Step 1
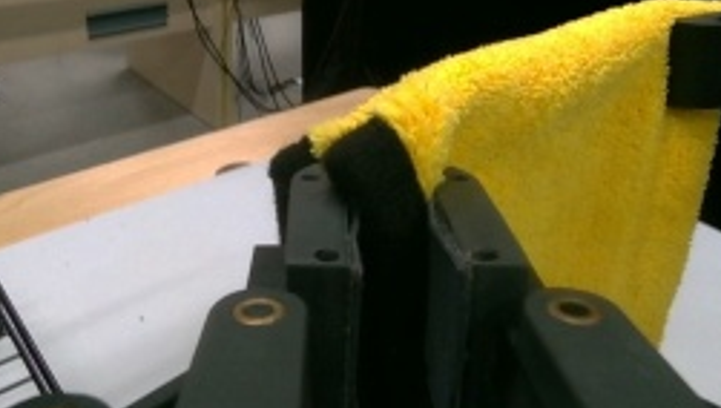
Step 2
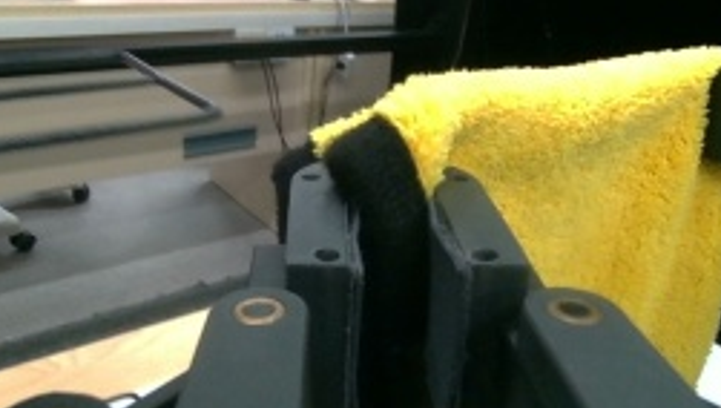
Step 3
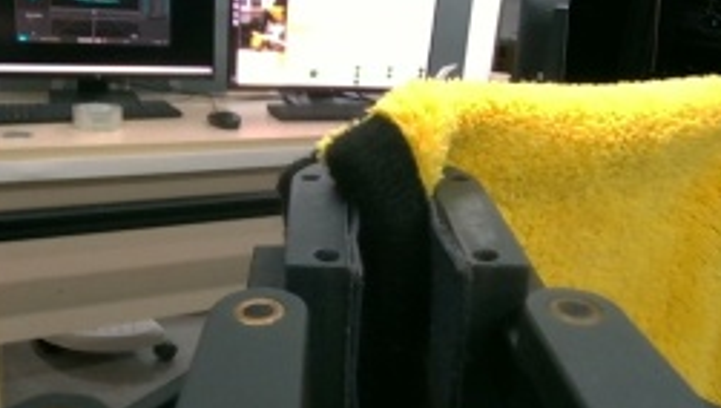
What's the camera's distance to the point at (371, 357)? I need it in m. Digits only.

0.091

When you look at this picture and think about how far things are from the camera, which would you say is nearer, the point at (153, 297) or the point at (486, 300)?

point at (486, 300)

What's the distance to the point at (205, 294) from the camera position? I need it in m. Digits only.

1.454

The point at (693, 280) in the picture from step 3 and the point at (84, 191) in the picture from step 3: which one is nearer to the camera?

point at (693, 280) in the picture from step 3

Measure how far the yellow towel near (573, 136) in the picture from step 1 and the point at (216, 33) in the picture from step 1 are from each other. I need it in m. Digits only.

1.604

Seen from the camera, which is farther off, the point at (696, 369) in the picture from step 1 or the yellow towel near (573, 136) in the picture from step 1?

point at (696, 369) in the picture from step 1

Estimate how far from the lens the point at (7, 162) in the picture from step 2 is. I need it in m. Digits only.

1.307

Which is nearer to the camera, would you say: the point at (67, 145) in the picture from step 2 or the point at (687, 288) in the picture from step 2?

point at (687, 288) in the picture from step 2

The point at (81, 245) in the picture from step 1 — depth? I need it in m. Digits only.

0.417

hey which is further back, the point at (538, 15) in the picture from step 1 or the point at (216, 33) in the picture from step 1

point at (216, 33) in the picture from step 1

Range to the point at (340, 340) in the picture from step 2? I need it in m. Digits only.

0.080

